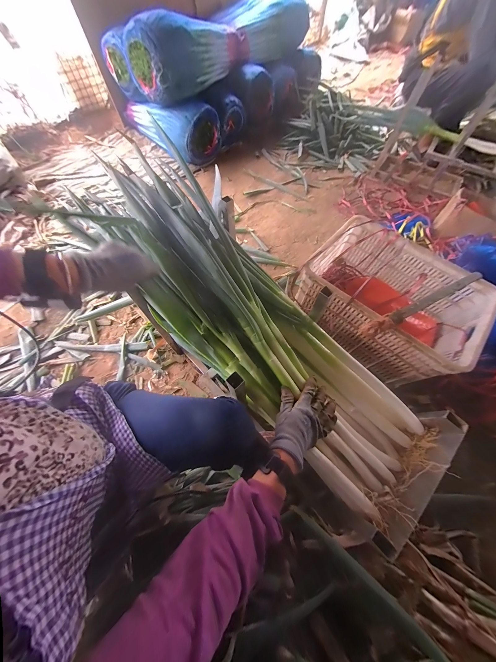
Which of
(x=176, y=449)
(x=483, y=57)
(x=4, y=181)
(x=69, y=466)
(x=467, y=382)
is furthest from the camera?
(x=483, y=57)

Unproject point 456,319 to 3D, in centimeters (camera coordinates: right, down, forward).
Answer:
(73.6, -3.9, 75.2)

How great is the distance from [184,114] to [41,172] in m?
0.848

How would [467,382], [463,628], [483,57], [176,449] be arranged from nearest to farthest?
[176,449]
[463,628]
[467,382]
[483,57]

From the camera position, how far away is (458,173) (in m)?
1.271

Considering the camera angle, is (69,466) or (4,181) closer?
(69,466)

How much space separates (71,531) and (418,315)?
1.025m

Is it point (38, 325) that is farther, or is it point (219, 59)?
point (219, 59)

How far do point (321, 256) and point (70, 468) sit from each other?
79.0 centimetres

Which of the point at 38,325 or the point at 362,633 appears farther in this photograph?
the point at 38,325

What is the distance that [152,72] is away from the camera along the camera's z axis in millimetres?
1029

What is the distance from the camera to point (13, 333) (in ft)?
2.750

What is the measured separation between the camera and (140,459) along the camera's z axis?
362mm

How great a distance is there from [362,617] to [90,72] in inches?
100.00

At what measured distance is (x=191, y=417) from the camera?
0.385 m

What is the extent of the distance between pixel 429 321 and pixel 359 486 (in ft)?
2.191

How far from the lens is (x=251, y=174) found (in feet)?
4.461

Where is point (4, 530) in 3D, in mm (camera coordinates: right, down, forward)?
(-164, 134, 144)

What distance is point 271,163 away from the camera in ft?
4.644

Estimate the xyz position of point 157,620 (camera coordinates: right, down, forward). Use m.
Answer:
(-0.082, 0.259, 0.191)

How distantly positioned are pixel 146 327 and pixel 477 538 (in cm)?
126.7

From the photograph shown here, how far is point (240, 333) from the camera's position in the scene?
1.556 ft

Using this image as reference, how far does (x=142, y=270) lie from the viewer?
37.5 cm
